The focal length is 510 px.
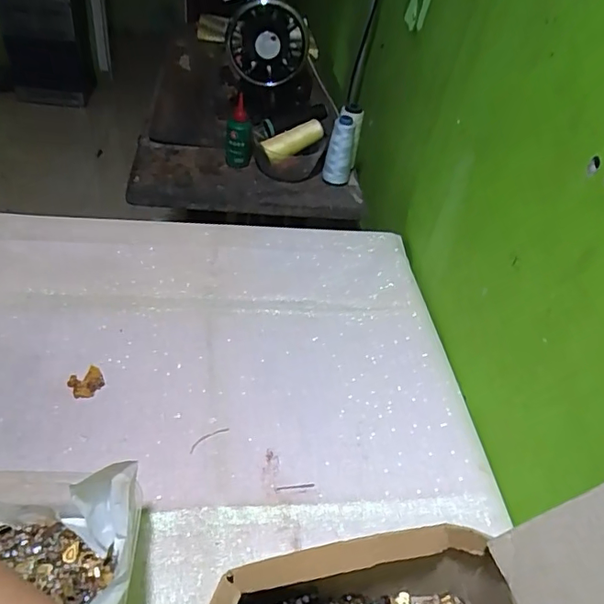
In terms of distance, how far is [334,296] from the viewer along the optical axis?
0.676 metres

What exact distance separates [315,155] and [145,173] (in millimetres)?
292

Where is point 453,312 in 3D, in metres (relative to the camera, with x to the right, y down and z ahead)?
(0.187, 0.013, 0.636)

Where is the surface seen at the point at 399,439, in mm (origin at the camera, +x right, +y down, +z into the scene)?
(102, 143, 536)

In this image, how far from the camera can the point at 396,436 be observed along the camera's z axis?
0.539m

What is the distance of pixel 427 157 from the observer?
28.25 inches

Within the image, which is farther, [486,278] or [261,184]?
[261,184]

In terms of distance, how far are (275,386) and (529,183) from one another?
1.077 feet

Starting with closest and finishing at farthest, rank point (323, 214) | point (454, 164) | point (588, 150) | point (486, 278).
point (588, 150)
point (486, 278)
point (454, 164)
point (323, 214)

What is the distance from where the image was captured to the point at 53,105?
8.178 feet

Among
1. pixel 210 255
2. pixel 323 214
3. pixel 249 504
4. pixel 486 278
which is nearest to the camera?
pixel 249 504

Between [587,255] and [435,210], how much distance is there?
29.4cm

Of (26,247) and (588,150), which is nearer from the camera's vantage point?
(588,150)

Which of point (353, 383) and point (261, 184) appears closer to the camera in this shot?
point (353, 383)

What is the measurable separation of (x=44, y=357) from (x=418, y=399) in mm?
415

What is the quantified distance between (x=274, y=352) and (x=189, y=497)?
0.195 meters

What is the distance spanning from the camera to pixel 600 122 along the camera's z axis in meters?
0.386

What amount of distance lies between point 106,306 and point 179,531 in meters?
0.295

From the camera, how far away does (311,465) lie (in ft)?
1.651

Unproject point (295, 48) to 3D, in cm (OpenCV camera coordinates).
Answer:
(-1.1, -42.2, 85.4)

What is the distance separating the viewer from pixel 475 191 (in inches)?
22.92

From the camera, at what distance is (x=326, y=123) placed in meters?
0.883

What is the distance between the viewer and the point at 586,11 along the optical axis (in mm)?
402
